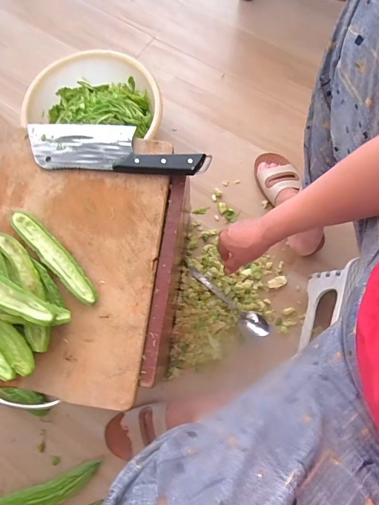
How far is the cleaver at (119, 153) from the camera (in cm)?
52.6
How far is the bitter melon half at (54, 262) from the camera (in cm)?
48.3
